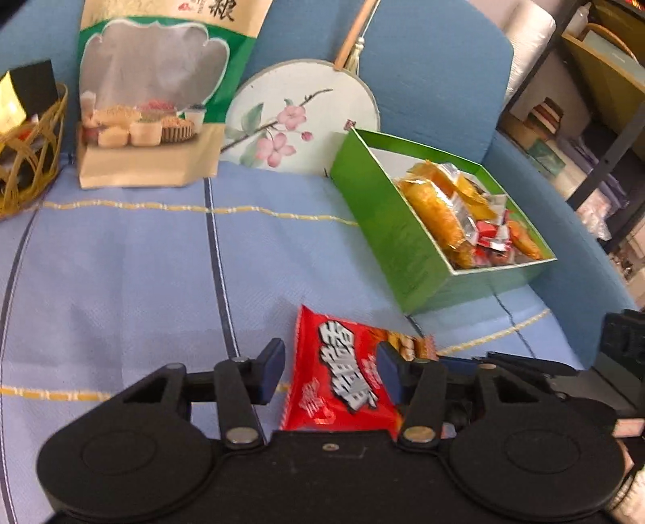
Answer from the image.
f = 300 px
Between the spot at 320,273 and the spot at 433,399, which is further from where the shot was taken? Answer: spot at 320,273
How far from the camera would you say the spot at 447,103 is? [centimetres] Number only. Answer: 36.6
Given 14 centimetres, is the spot at 260,153 nearer the camera than that? Answer yes or no. Answer: No.
Between the spot at 260,153 and the spot at 349,109, how far is it? [centimetres] Number only. Answer: 11.8
Could you check which is nearer to the camera, the spot at 491,474 or the spot at 349,109? Answer: spot at 491,474
